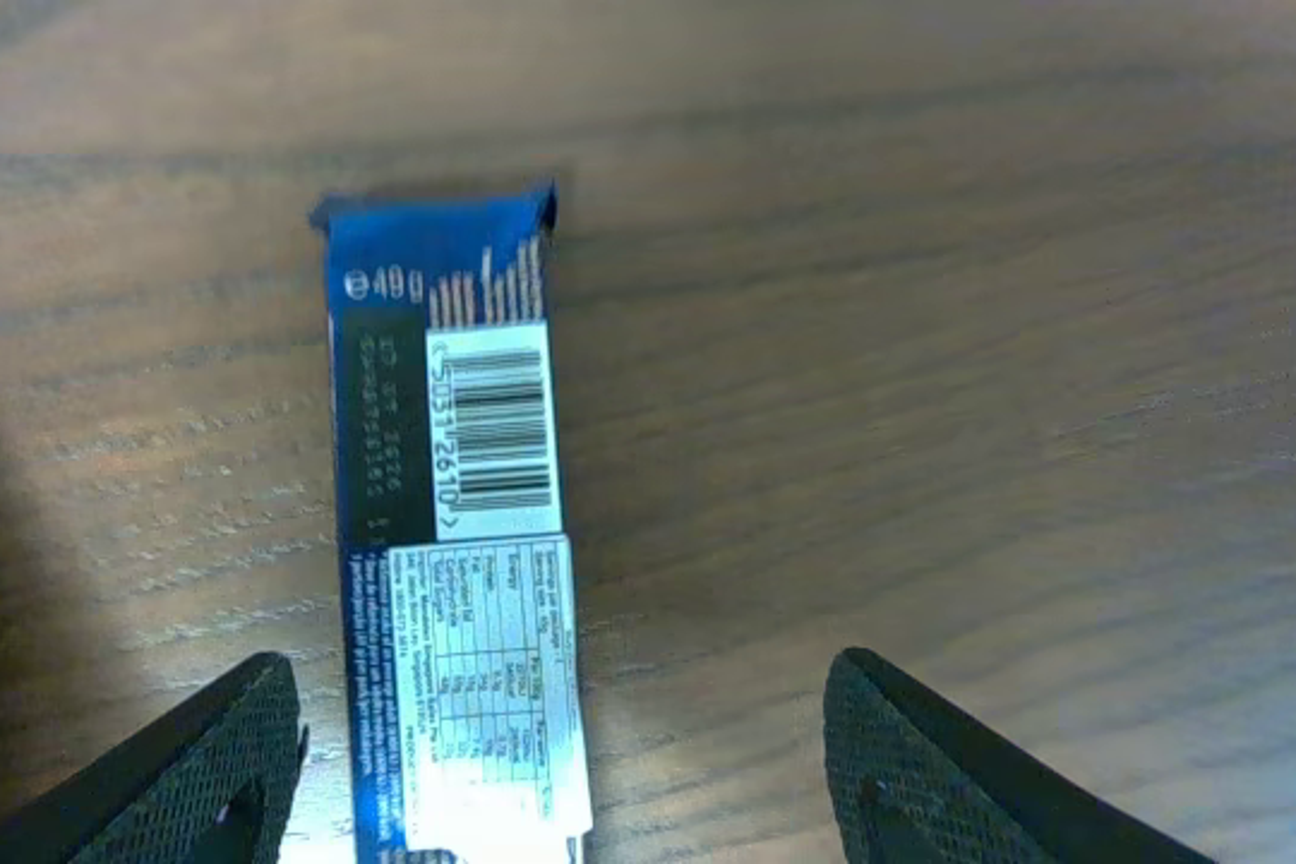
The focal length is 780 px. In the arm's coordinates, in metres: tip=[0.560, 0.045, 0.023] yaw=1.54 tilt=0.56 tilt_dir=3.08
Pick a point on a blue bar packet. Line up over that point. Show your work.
Blue bar packet: pixel (452, 502)
Spot straight below the gripper: (549, 682)
Error right in the image: about -0.015 m
Error up in the image: about 0.027 m
Image right, in the arm's axes = (cos(yaw), sin(yaw)) = (cos(1.54), sin(1.54)) = (0.031, 1.000)
Image up, in the arm's axes = (-sin(yaw), cos(yaw)) = (-1.000, 0.031)
Move = error right * image right + error up * image up = -0.015 * (0.031, 1.000) + 0.027 * (-1.000, 0.031) = (-0.027, -0.014) m
New position = tip + move = (0.560, 0.045) + (-0.027, -0.014) = (0.533, 0.031) m
Length of the move = sqrt((-0.027)^2 + (-0.014)^2) = 0.030 m
Lined up before moving (within 0.02 m)? 0.030 >= 0.02, so no
